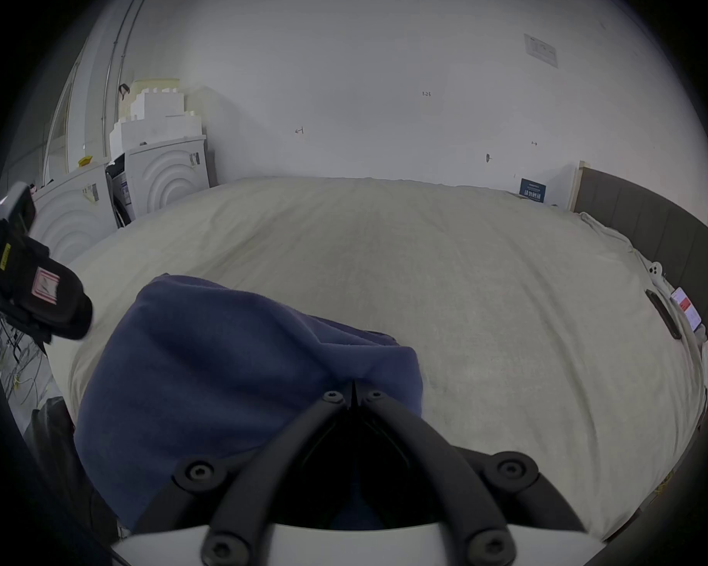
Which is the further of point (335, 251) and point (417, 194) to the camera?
point (417, 194)

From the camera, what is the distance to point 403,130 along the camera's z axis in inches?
34.36

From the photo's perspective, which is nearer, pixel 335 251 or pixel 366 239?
pixel 335 251

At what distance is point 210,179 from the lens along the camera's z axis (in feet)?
3.819

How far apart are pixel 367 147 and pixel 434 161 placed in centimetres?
33.7

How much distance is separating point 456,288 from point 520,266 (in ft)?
0.460

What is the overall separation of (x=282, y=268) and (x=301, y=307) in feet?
0.239

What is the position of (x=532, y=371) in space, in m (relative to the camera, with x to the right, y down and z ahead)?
(0.142, 0.070, 0.126)

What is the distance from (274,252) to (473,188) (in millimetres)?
940

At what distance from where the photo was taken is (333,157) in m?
1.007

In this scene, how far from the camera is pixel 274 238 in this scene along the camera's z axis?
12.19 inches

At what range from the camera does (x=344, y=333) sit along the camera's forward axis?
129 millimetres

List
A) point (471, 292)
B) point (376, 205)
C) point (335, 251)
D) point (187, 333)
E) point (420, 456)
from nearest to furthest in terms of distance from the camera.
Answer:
1. point (420, 456)
2. point (187, 333)
3. point (471, 292)
4. point (335, 251)
5. point (376, 205)

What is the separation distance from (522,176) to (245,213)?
1.261 meters

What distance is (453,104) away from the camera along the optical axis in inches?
29.31

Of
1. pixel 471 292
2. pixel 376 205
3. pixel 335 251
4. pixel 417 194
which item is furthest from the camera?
pixel 417 194

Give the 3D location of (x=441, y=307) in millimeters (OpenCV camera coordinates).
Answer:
(80, 22, 189)

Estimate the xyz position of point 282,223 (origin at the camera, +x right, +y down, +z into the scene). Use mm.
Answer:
(-125, -104, 360)

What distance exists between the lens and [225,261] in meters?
0.258

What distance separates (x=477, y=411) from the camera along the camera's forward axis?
0.108 metres

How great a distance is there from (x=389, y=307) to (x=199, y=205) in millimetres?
695

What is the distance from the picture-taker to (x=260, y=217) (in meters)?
0.396
